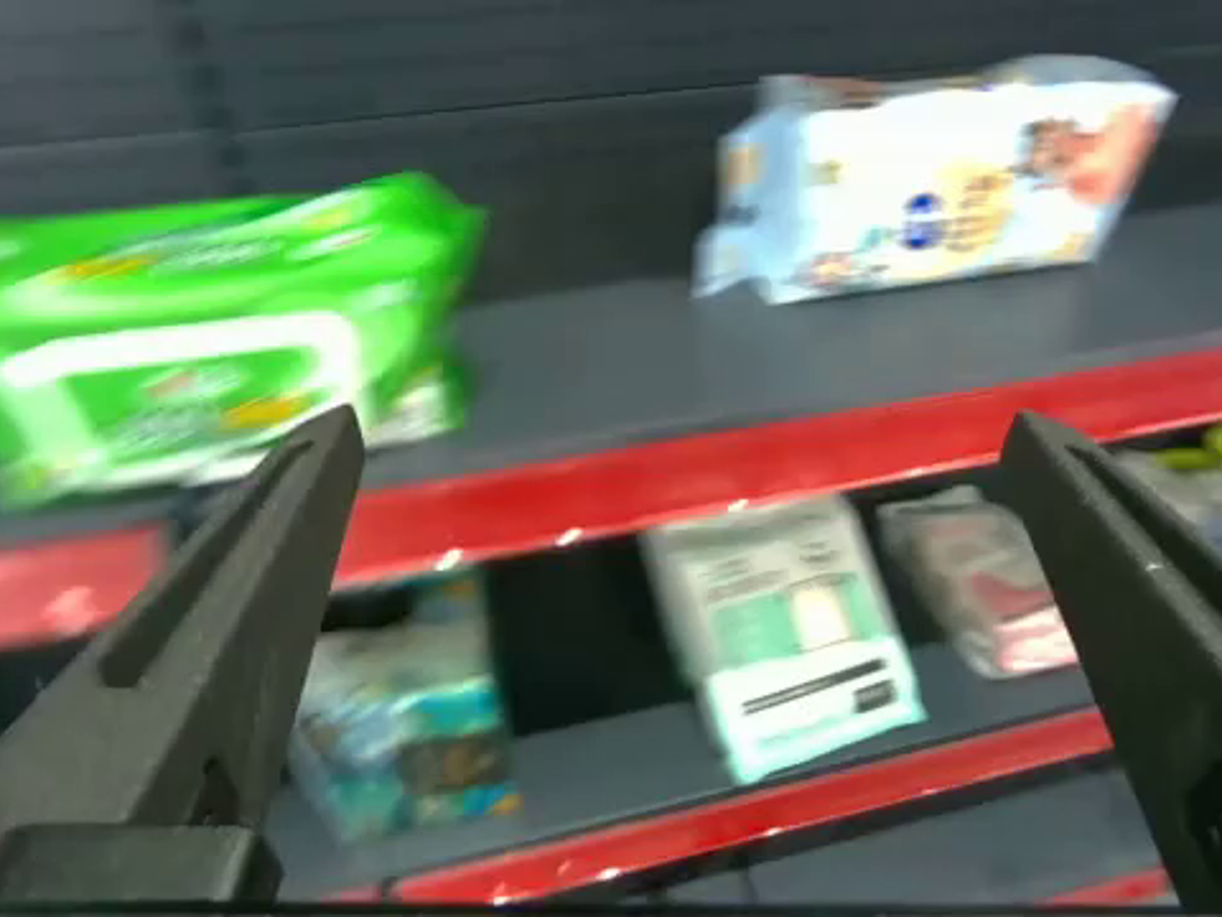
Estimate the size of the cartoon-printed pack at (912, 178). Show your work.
Physical span ≈ 22.3 cm
Edges: (721, 194), (1140, 161)
Span in the image = √((1140 - 721)² + (194 - 161)²) = 420 px
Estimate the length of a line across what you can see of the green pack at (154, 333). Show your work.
Physical span ≈ 11.2 cm
Edges: (143, 209), (169, 481)
Span in the image = √((169 - 143)² + (481 - 209)²) = 273 px
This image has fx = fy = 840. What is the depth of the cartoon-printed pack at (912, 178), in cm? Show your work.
Depth = focal length × physical span / span in the image = 840 × 22.3 / 420 = 44.6 cm
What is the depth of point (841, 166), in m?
0.429
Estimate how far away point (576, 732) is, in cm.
75.1
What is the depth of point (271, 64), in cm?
53.3
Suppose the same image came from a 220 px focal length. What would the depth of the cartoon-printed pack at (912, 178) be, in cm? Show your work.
Depth = focal length × physical span / span in the image = 220 × 22.3 / 420 = 11.7 cm
